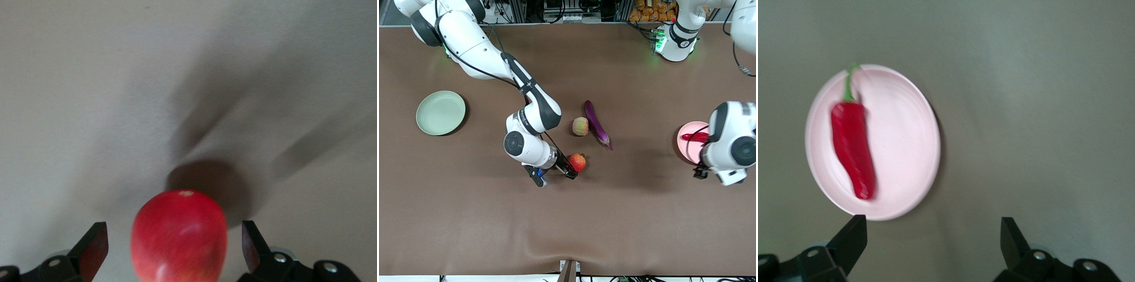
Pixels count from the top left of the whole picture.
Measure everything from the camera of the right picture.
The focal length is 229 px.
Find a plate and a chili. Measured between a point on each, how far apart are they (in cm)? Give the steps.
Plate: at (905, 146), depth ≈ 30.2 cm
Chili: at (853, 149), depth ≈ 29.0 cm
Offset in the image plane ≈ 6.6 cm
Depth offset = 30.2 − 29.0 = 1.2 cm
Total distance = √(offset in the image plane² + depth offset²) = √(6.6² + 1.2²) = 6.7 cm
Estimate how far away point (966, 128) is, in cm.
28.2
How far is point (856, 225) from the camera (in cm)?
13.4
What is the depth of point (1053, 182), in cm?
25.8
